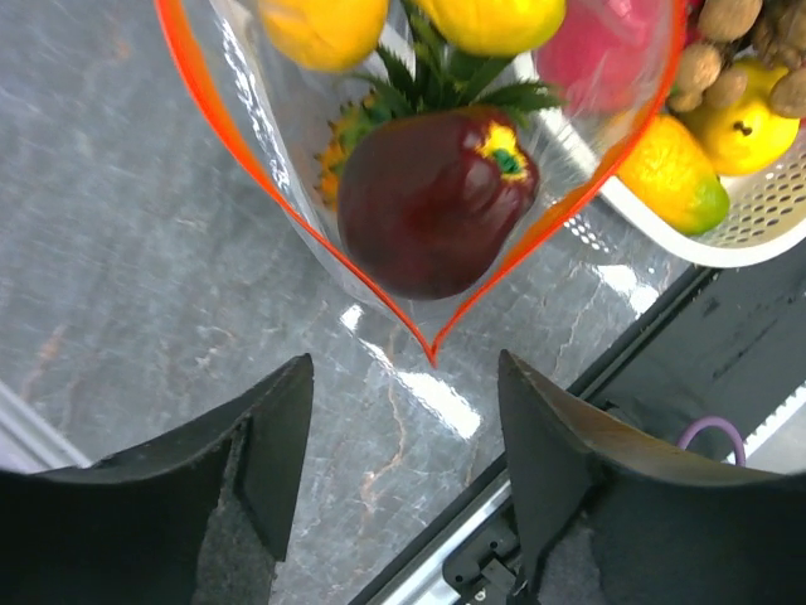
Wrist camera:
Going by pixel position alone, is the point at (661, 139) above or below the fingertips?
In the photo, the point at (661, 139) is above the fingertips.

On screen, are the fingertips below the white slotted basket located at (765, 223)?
Yes.

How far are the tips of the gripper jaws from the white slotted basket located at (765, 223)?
30.7 cm in a straight line.

